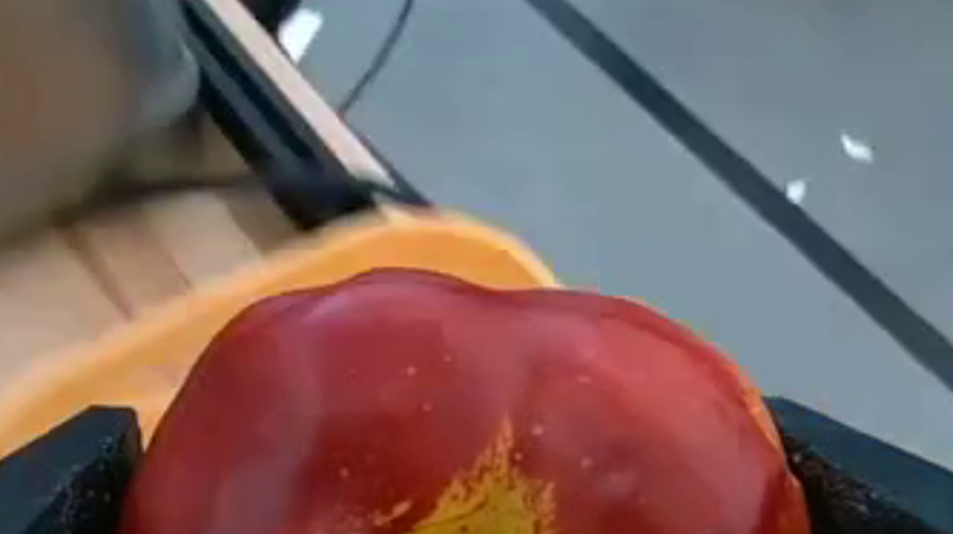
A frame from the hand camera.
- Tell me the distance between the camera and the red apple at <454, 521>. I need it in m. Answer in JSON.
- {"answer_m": 0.075}
